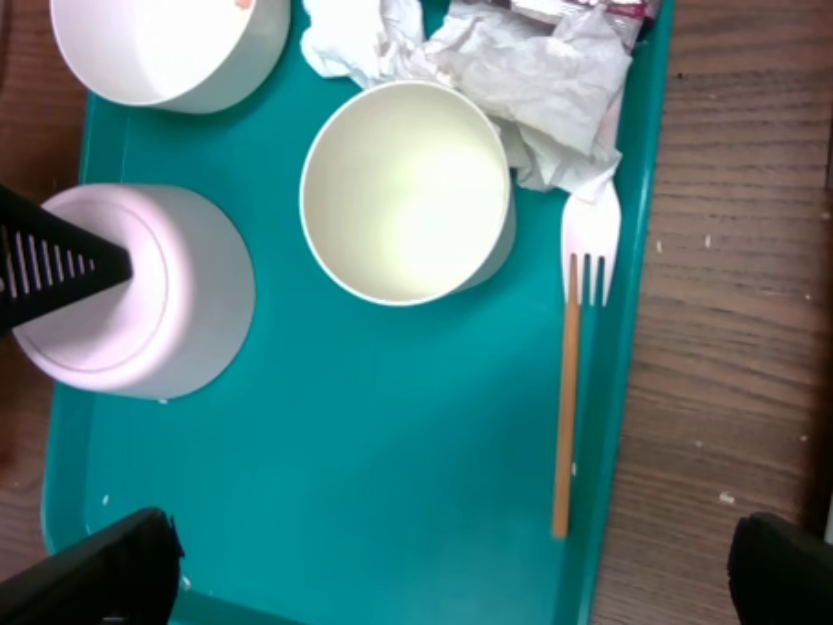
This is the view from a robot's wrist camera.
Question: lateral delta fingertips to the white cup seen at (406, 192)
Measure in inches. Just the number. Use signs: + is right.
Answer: -1

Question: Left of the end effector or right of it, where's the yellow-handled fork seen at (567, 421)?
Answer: right

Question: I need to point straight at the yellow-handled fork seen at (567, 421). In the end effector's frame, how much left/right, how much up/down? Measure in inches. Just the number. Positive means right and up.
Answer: (2, -3)

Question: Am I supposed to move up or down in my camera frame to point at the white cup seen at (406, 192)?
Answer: up

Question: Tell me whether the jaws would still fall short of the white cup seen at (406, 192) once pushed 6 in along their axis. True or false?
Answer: True

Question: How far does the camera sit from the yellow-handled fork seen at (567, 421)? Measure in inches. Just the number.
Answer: 11

